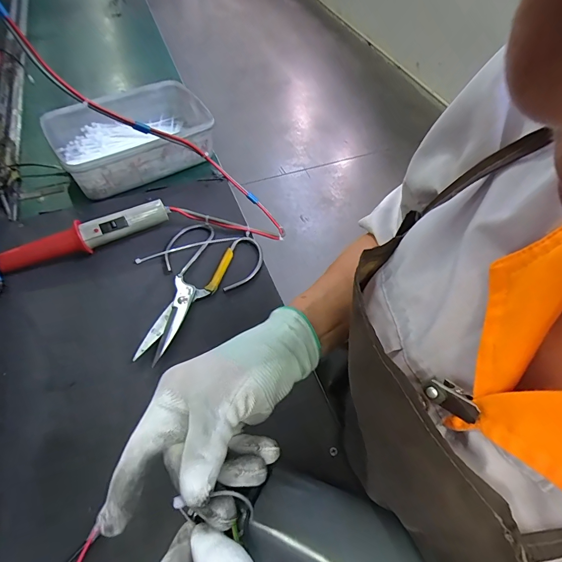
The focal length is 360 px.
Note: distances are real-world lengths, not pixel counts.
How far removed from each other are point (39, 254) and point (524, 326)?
497 mm

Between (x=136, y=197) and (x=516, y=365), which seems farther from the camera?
(x=136, y=197)

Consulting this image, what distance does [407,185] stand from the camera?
0.858 feet

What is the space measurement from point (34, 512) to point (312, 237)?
1259 millimetres

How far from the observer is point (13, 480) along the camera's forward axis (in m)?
0.31

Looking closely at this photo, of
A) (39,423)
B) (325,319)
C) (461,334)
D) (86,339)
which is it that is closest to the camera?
(461,334)

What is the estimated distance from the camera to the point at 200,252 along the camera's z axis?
46.3cm

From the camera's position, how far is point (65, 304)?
0.43 m

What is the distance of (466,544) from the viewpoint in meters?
0.17

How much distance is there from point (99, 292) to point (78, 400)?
0.431ft

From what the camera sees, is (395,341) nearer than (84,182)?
Yes

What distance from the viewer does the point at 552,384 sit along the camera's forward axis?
0.15 m

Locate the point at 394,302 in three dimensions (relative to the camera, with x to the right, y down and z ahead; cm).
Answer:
(6.8, 1.3, 21.7)

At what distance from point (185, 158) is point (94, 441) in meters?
0.40

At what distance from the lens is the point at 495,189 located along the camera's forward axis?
0.19 m

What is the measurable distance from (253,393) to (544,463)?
151mm

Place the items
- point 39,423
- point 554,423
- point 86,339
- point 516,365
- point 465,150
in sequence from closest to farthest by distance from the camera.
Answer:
point 554,423 → point 516,365 → point 465,150 → point 39,423 → point 86,339

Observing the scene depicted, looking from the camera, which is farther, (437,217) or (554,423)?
(437,217)

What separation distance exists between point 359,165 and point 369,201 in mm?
258

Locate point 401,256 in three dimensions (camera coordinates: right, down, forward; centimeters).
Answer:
(7.3, -1.5, 21.7)

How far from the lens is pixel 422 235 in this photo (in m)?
0.21

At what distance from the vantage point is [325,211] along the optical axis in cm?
155.3

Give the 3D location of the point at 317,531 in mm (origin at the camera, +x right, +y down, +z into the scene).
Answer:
(26, 178, 256)
